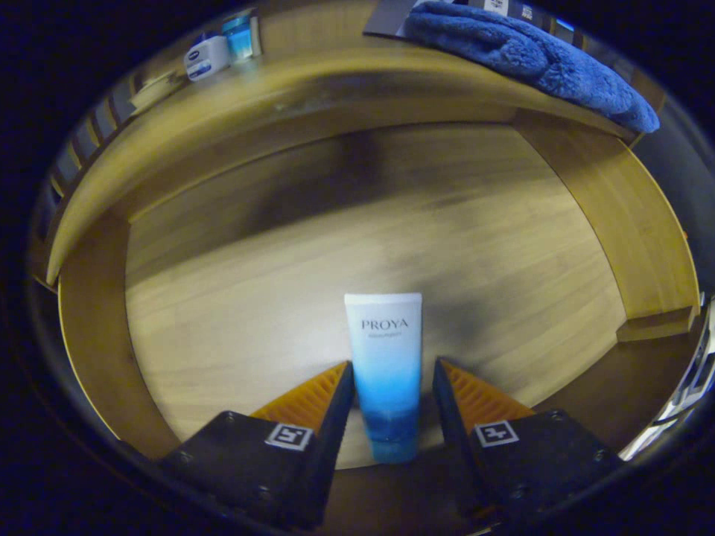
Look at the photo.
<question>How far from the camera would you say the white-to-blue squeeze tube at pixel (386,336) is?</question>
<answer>112 mm.</answer>
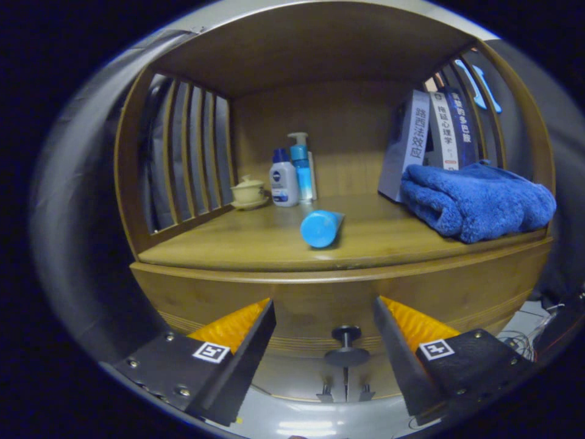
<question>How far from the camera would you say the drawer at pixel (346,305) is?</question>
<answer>128 mm.</answer>
